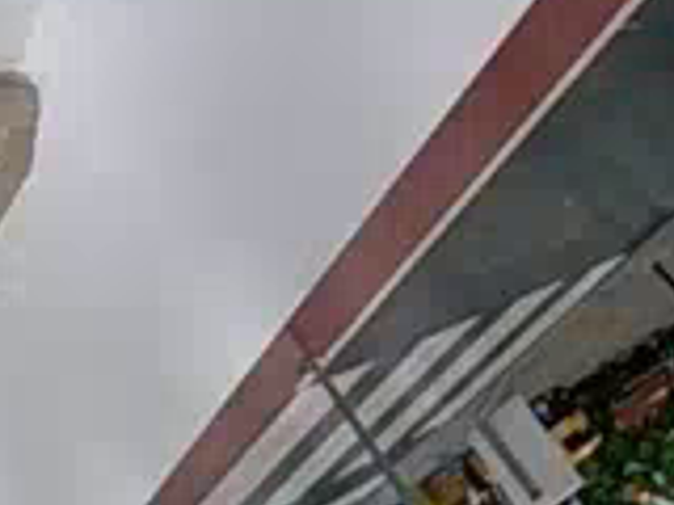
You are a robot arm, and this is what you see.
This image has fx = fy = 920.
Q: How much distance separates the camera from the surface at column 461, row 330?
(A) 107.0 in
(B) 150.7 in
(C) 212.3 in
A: (C) 212.3 in
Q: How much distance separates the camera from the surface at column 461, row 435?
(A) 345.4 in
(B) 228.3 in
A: (A) 345.4 in
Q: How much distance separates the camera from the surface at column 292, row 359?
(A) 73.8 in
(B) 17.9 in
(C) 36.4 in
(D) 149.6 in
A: (D) 149.6 in
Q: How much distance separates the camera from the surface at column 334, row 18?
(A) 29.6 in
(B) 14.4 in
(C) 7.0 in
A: (B) 14.4 in
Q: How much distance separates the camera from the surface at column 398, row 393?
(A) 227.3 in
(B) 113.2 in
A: (A) 227.3 in
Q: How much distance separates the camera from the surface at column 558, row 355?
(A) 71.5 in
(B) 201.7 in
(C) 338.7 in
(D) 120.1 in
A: (C) 338.7 in
